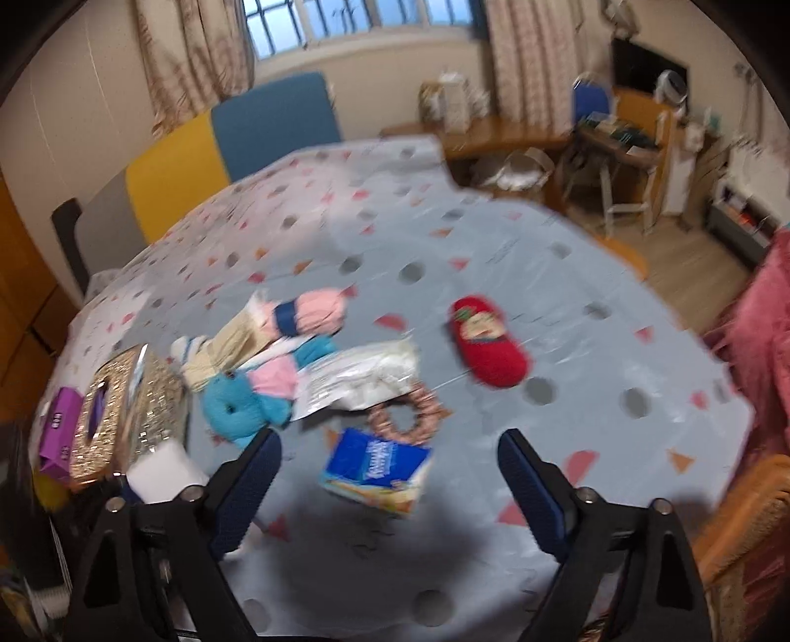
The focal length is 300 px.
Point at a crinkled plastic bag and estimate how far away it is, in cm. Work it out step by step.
Position in the image: (355, 376)
Opposite edges: (295, 395), (418, 363)
Size in pixels = sqrt((418 - 295)**2 + (395 - 363)**2) = 127 px
Physical size ~ 11.1 cm
Distance from the camera = focal length * physical size / size in pixels = 300 * 11.1 / 127 = 26.2 cm
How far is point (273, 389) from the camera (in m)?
0.274
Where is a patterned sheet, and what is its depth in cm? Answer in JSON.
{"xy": [444, 237], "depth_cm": 42.5}
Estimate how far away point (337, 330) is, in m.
0.348
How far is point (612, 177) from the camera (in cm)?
115.6
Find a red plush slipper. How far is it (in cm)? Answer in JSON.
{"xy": [486, 341], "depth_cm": 26.3}
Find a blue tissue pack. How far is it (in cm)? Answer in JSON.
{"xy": [375, 469], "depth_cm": 20.7}
